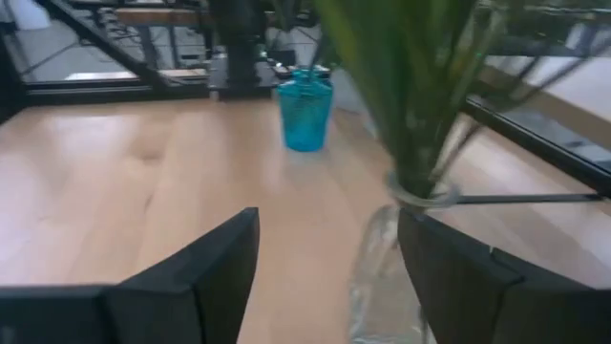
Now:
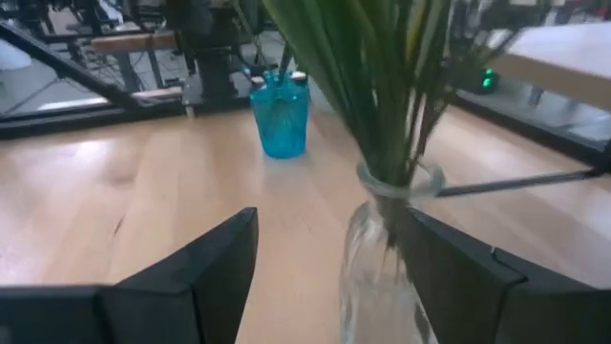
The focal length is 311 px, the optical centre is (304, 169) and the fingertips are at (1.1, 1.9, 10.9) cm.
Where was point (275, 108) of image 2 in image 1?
[300, 103]
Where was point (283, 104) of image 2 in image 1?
[307, 100]
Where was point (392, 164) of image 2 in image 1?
[419, 177]
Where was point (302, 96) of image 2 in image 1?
[326, 95]
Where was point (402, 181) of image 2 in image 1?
[425, 193]
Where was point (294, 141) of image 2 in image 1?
[314, 136]
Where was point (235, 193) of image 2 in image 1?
[256, 180]
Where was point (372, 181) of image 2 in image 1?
[399, 189]
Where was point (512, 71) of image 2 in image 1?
[539, 105]
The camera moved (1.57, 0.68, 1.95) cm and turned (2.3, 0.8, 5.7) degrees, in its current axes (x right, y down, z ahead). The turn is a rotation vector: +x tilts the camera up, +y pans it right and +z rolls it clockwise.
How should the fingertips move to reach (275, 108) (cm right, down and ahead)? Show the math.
In image 1: (300, 103)
Lens distortion: small
Without the rotation = (300, 103) rotated by (-2.3, -0.8, -5.7) degrees = (290, 117)
Disparity in x = 290 - 275 = 15 px
Pixels from centre = 290 - 304 = -14 px
Depth = (focal length * move right - pixels from centre * move ahead) / disparity = (311 * 1.57 - (-14) * 1.95) / 15 = (488.27 - (-27.3)) / 15 = 515.57 / 15 = 34.4 cm
Right of the camera = (x - centre x) * depth / focal length = (275 - 304) * 34.4 / 311 = -3.2 cm
Down from the camera = (y - centre y) * depth / focal length = (108 - 169) * 34.4 / 311 = -6.7 cm
From the fingertips = (right, down, depth) - fingertips = (-3.2, -6.7, 34.4) - (1.1, 1.9, 10.9) = (-4.3, -8.6, 23.5) cm
Between the fingers? no
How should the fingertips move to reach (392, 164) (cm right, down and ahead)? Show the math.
In image 1: (419, 177)
Lens distortion: small
Without the rotation = (419, 177) rotated by (-2.3, -0.8, -5.7) degrees = (415, 178)
Disparity in x = 415 - 392 = 23 px
Pixels from centre = 415 - 304 = 111 px
Depth = (focal length * move right - pixels from centre * move ahead) / disparity = (311 * 1.57 - 111 * 1.95) / 23 = (488.27 - 216.45) / 23 = 271.82 / 23 = 11.8 cm
Right of the camera = (x - centre x) * depth / focal length = (392 - 304) * 11.8 / 311 = 3.3 cm
Down from the camera = (y - centre y) * depth / focal length = (164 - 169) * 11.8 / 311 = -0.2 cm
From the fingertips = (right, down, depth) - fingertips = (3.3, -0.2, 11.8) - (1.1, 1.9, 10.9) = (2.2, -2.1, 0.9) cm
Between the fingers? no
